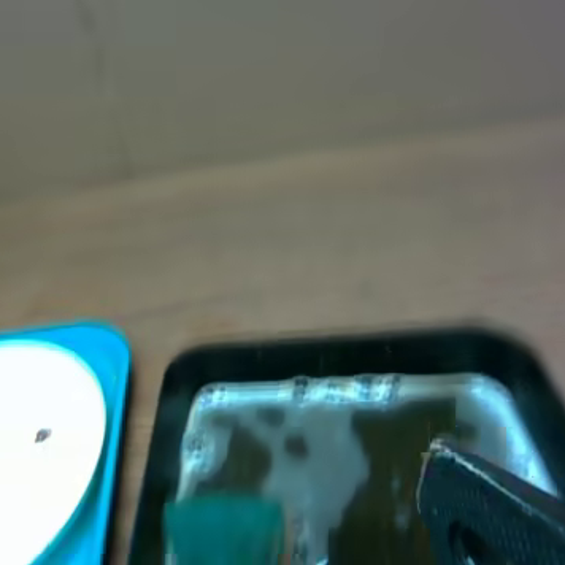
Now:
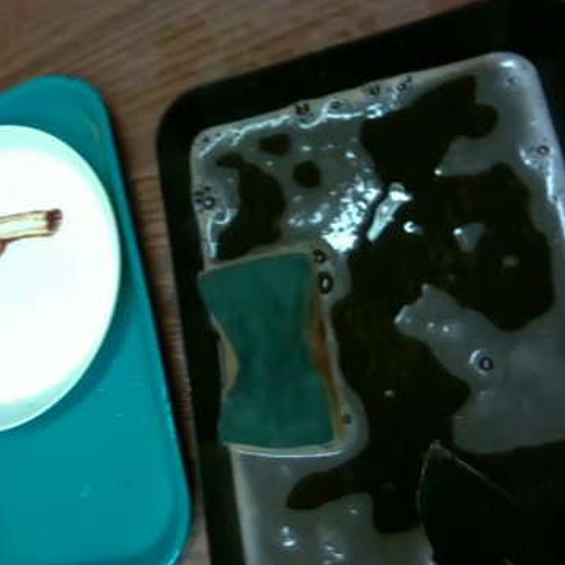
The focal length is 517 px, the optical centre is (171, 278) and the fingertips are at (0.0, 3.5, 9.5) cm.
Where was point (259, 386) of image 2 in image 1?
out of view
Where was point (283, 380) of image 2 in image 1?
out of view
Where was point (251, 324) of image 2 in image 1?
[213, 562]
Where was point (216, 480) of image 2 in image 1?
out of view
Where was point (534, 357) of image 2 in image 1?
out of view
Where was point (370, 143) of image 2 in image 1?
[359, 430]
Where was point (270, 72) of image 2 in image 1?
[275, 342]
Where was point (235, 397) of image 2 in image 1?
out of view
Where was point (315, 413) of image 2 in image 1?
out of view
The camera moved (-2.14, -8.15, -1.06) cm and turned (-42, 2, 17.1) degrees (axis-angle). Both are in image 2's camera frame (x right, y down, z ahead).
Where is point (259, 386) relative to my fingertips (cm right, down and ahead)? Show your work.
Match in image 1: out of view, so can't triangulate
Depth ~ 24.0 cm
Right of the camera = (x - centre x) * depth / focal length = (259 - 171) * 24.0 / 517 = 4.1 cm
Down from the camera = (y - centre y) * depth / focal length = (386 - 278) * 24.0 / 517 = 5.0 cm
Offset = (right, down, depth) - fingertips = (4.1, 5.0, 24.0) - (0.0, 3.5, 9.5) = (4.1, 1.5, 14.5) cm
Between the fingers? no
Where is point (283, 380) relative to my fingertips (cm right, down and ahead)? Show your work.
Match in image 1: out of view, so can't triangulate
Depth ~ 23.8 cm
Right of the camera = (x - centre x) * depth / focal length = (283 - 171) * 23.8 / 517 = 5.2 cm
Down from the camera = (y - centre y) * depth / focal length = (380 - 278) * 23.8 / 517 = 4.7 cm
Offset = (right, down, depth) - fingertips = (5.2, 4.7, 23.8) - (0.0, 3.5, 9.5) = (5.2, 1.2, 14.3) cm
Between the fingers? no
